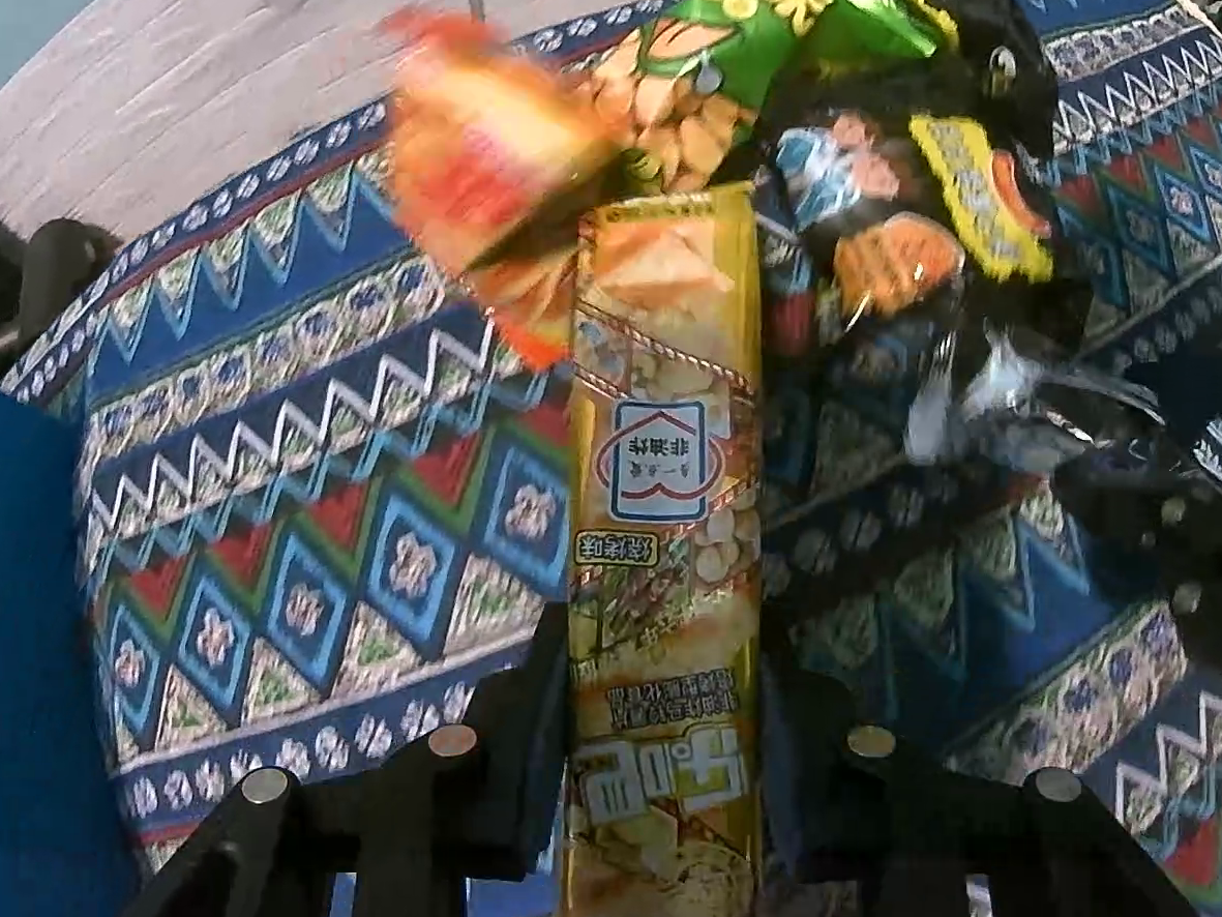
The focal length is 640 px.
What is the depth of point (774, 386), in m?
0.179
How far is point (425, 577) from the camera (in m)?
0.163
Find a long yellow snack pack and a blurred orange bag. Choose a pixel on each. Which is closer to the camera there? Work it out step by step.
Long yellow snack pack: pixel (666, 588), depth ≈ 10.6 cm
Blurred orange bag: pixel (496, 164), depth ≈ 13.1 cm
Depths: 10.6 < 13.1
Closer to the camera: long yellow snack pack
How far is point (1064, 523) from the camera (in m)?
0.157
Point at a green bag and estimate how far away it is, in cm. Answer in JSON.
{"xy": [765, 19], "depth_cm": 14.3}
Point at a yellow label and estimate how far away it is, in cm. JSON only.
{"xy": [961, 195], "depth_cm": 15.7}
